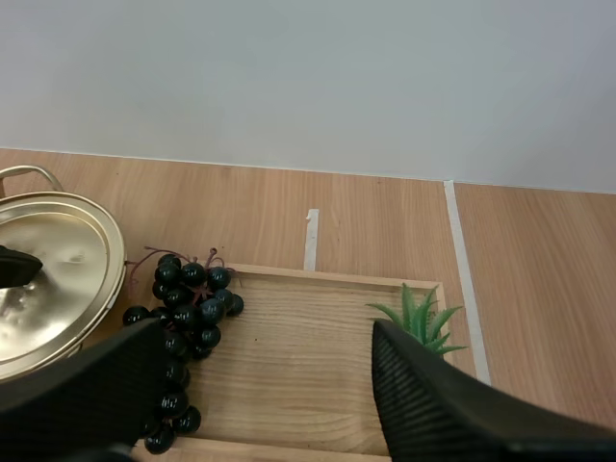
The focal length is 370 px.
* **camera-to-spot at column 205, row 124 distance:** 0.413 metres.
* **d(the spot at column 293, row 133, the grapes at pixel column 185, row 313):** 0.228 metres.
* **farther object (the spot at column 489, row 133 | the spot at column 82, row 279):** The spot at column 489, row 133.
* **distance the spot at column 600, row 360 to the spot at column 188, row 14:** 0.483 metres.
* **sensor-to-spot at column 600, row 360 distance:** 0.346 metres.
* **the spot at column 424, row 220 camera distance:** 0.427 metres.
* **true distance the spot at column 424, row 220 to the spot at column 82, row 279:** 0.344 metres.
